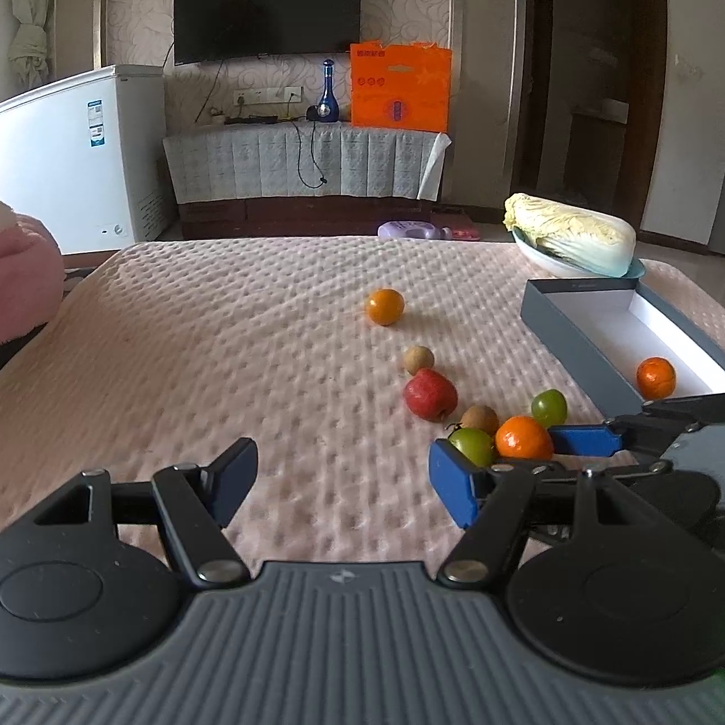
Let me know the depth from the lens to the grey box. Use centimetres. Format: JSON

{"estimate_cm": 37.8}

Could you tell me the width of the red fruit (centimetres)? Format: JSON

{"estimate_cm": 3.6}

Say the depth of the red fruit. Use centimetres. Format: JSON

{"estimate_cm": 26.9}

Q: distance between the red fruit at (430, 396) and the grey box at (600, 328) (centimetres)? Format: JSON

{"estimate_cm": 24.4}

